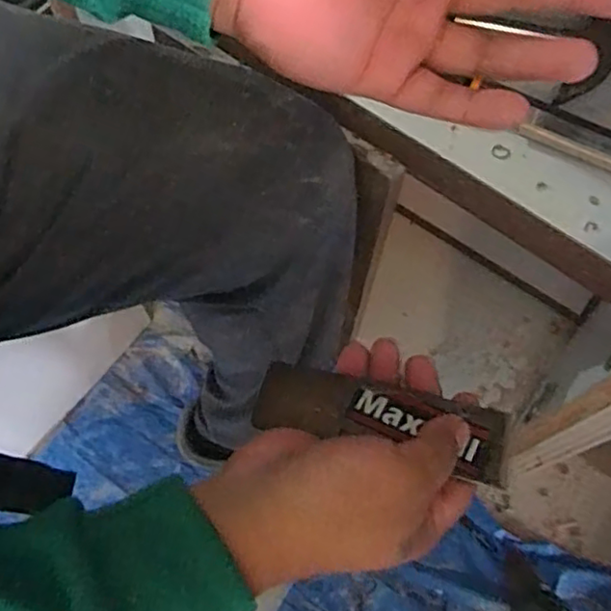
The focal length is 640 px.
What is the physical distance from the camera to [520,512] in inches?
32.62

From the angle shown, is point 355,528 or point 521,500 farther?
point 521,500

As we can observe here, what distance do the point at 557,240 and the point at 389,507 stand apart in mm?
241

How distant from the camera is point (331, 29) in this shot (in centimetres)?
25.1

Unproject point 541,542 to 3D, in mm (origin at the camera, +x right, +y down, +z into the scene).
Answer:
(297, 298, 807)

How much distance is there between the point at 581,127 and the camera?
42.5 cm

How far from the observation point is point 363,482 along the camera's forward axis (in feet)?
0.875

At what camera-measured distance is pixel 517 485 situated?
845mm

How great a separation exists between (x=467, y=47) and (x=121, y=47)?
0.658 feet

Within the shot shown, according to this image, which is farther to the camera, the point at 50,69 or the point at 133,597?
the point at 50,69

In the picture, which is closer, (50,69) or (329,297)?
(50,69)

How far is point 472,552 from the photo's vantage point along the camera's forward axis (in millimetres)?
779

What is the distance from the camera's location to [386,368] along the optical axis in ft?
1.139

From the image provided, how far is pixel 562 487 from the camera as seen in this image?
84.7 centimetres

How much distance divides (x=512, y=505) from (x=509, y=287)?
0.285m

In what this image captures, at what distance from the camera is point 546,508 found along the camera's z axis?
83.2 centimetres

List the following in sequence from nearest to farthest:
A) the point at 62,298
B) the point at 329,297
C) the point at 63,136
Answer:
the point at 63,136, the point at 62,298, the point at 329,297

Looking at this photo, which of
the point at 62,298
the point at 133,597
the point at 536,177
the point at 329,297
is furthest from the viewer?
the point at 329,297

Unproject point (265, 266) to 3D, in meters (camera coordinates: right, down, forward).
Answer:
(-0.027, -0.027, 0.437)

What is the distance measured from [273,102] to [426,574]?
61.3 cm

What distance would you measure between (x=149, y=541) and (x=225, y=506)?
3.3 centimetres

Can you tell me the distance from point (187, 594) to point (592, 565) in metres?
0.714

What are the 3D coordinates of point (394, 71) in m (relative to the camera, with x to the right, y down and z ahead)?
(0.038, -0.100, 0.274)
